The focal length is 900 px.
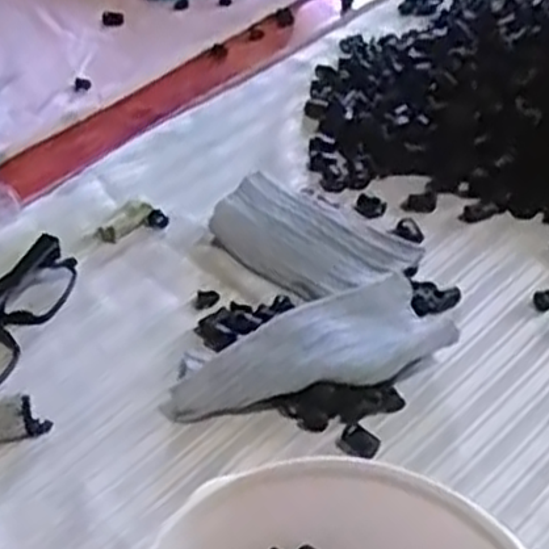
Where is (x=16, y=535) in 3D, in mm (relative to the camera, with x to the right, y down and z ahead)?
(-133, 135, 446)

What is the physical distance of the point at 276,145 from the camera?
725 mm

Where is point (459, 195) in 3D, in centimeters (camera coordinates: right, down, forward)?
(12.8, -5.5, 65.4)

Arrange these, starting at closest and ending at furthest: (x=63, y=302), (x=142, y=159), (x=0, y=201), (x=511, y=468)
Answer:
(x=511, y=468) < (x=63, y=302) < (x=0, y=201) < (x=142, y=159)

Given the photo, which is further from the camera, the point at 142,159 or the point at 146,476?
the point at 142,159

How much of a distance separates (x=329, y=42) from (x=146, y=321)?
1.313 feet

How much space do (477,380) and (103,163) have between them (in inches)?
14.16

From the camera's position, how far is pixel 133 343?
55.7cm

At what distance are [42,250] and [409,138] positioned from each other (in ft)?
0.916

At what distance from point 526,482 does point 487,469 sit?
1.9 cm

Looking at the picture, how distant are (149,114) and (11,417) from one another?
0.394 m

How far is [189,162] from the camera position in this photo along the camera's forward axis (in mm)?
724

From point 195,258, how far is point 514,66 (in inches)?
10.73

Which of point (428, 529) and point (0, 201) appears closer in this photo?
point (428, 529)

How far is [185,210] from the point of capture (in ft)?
2.213

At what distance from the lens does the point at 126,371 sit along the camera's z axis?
1.763ft

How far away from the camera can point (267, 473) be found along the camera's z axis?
37.5 cm

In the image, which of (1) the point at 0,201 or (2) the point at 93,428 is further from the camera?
(1) the point at 0,201

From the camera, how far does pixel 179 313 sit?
0.574 metres

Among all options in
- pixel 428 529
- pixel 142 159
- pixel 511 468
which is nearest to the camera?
pixel 428 529

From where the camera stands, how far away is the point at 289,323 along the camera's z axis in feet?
1.681

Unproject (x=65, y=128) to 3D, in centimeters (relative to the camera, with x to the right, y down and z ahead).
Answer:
(-18.5, -12.9, 79.2)

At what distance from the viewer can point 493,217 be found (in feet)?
2.086
